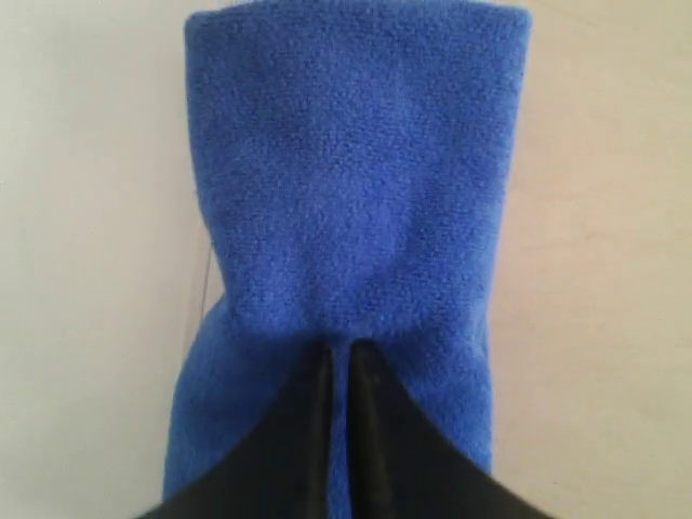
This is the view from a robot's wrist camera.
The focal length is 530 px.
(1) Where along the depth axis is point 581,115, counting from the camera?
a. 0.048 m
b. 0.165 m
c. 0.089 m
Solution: b.
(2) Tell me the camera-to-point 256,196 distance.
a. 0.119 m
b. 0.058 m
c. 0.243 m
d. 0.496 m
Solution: a.
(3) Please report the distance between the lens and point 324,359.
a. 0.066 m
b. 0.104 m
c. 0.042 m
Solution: b.
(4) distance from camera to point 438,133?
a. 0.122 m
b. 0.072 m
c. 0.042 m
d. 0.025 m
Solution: a.
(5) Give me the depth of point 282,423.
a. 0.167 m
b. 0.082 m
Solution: b.
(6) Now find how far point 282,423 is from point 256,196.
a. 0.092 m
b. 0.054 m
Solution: b.
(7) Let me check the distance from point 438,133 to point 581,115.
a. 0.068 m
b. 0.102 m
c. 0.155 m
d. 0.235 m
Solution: a.
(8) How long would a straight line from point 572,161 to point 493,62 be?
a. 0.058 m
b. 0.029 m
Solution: a.
